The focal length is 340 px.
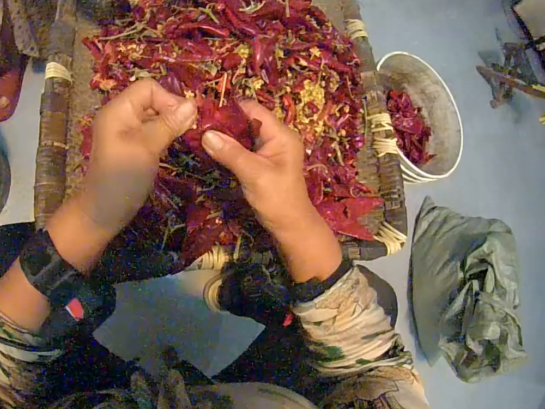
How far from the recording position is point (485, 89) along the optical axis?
1349mm

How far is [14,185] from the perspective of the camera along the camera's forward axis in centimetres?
61.7

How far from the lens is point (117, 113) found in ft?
0.735

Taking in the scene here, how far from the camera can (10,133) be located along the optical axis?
610 millimetres

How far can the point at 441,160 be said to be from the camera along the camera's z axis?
740 millimetres

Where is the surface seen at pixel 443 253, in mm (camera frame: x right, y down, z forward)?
(529, 140, 930)

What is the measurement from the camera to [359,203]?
540 mm

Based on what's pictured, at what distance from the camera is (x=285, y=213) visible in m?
0.282

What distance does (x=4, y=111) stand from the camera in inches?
23.31

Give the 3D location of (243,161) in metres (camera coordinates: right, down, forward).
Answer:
(-0.023, -0.035, 0.270)

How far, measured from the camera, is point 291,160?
0.273 metres
